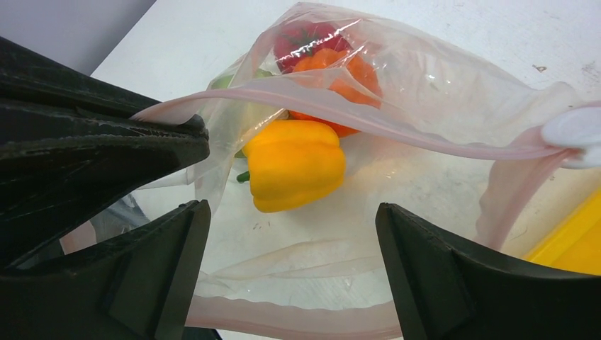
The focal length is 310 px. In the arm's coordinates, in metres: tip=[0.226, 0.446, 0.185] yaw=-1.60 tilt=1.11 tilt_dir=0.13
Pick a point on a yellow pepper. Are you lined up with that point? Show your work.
Yellow pepper: at (295, 155)
Where the gripper would land if it went straight down: (349, 222)
Offset right in the image ≈ -0.022 m
Offset up in the image ≈ 0.046 m
Image right, in the arm's axes = (cos(yaw), sin(yaw)) = (cos(-1.60), sin(-1.60)) = (-0.029, -1.000)
Image up, in the arm's axes = (-sin(yaw), cos(yaw)) = (1.000, -0.029)
Move = offset right × image right + offset up × image up = -0.022 × (-0.029, -1.000) + 0.046 × (1.000, -0.029) = (0.047, 0.021) m
Goal = tip + move = (0.226, 0.446) + (0.047, 0.021) = (0.273, 0.467) m
Length of the move = √(0.047² + 0.021²) = 0.051 m
Lined up (within 0.02 m)? 0.051 ≥ 0.02, so no
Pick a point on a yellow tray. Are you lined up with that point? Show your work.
Yellow tray: at (566, 240)
Where the gripper would land if it went straight down: (349, 222)
Offset right in the image ≈ 0.157 m
Offset up in the image ≈ -0.017 m
Image right, in the arm's axes = (cos(yaw), sin(yaw)) = (cos(-1.60), sin(-1.60)) = (-0.029, -1.000)
Image up, in the arm's axes = (-sin(yaw), cos(yaw)) = (1.000, -0.029)
Move = offset right × image right + offset up × image up = 0.157 × (-0.029, -1.000) + (-0.017) × (1.000, -0.029) = (-0.022, -0.157) m
Goal = tip + move = (0.226, 0.446) + (-0.022, -0.157) = (0.204, 0.289) m
Length of the move = √((-0.022)² + (-0.157)²) = 0.159 m
Lined up (within 0.02 m)? 0.159 ≥ 0.02, so no
